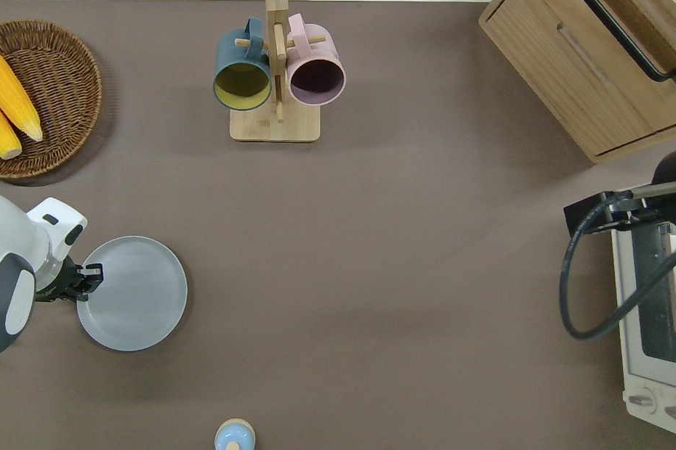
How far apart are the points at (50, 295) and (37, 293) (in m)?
0.02
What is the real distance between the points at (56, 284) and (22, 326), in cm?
13.5
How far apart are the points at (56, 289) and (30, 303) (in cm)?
12.9
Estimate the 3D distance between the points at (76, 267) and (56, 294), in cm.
4.7
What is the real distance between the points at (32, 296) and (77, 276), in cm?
16.4
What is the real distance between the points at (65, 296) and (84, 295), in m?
0.04
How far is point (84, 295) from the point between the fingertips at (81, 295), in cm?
2.8
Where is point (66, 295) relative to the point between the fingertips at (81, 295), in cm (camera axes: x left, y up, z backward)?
0.3, 1.1, 5.0
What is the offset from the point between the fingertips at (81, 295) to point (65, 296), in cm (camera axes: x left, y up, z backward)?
0.3, 1.0, 5.4
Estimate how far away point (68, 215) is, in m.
0.68
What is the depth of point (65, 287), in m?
0.71
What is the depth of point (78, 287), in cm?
77.8
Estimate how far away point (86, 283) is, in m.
0.79
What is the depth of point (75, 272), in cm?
72.7
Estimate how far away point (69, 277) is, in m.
0.71
